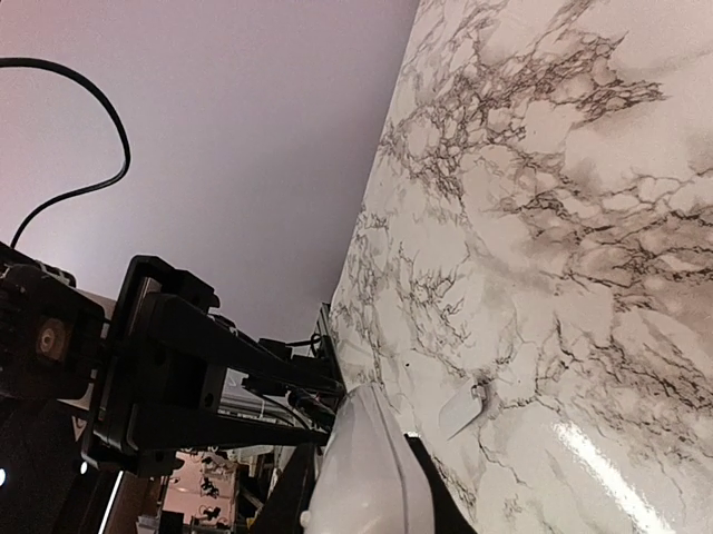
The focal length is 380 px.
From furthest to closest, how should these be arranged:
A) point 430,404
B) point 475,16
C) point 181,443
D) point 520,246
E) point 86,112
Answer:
1. point 86,112
2. point 475,16
3. point 430,404
4. point 520,246
5. point 181,443

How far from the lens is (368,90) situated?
697mm

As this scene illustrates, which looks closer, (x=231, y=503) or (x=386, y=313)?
(x=386, y=313)

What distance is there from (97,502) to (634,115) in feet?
16.64

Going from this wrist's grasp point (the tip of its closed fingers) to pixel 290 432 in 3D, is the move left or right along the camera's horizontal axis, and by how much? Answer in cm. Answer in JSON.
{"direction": "left", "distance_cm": 2.5}

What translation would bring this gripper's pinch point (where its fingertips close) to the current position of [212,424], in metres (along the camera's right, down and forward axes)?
(-0.054, 0.010, 0.038)

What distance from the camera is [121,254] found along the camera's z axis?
0.70 meters

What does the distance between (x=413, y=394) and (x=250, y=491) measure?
3683 millimetres

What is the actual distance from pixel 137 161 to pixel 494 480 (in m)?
0.75

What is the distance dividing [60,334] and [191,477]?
4185mm

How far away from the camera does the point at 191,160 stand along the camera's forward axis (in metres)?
0.68

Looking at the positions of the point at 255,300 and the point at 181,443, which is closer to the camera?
the point at 181,443

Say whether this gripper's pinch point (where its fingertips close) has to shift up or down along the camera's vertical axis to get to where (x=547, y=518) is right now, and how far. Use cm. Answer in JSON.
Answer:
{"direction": "down", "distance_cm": 8.1}

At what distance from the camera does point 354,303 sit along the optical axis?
583mm

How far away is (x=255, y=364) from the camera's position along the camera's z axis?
0.468ft

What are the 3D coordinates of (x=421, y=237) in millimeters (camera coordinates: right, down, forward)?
(77, -28, 398)

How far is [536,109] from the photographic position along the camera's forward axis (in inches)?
9.40

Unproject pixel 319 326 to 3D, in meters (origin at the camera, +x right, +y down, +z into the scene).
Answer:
(-0.060, 0.130, 0.795)

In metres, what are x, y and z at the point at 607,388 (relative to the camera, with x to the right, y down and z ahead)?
(0.121, 0.058, 0.144)

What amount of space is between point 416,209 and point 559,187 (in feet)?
0.75

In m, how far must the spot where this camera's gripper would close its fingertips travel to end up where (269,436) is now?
0.06

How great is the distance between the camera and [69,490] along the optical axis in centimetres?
308.7

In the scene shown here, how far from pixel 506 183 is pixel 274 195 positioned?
0.53 m

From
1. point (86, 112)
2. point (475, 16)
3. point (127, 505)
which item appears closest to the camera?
point (475, 16)

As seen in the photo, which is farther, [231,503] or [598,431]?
[231,503]

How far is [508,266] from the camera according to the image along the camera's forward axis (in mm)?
245

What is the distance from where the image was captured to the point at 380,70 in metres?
0.69
